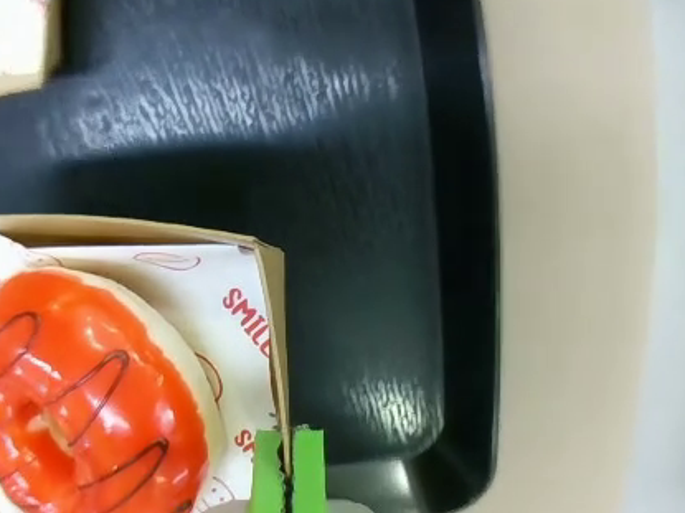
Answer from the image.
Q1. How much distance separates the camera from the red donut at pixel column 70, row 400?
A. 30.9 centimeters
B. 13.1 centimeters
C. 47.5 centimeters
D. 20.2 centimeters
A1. B. 13.1 centimeters

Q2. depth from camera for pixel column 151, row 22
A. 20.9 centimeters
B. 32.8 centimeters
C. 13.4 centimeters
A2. A. 20.9 centimeters

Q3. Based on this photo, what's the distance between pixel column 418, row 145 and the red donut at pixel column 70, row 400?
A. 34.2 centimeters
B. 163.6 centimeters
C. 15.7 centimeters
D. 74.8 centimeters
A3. C. 15.7 centimeters

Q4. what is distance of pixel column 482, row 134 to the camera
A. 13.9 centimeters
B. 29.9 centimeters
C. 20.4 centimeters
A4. C. 20.4 centimeters

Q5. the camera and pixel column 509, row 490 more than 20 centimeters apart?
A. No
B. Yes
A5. B. Yes

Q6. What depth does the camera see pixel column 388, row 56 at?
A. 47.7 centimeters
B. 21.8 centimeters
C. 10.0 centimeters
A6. B. 21.8 centimeters

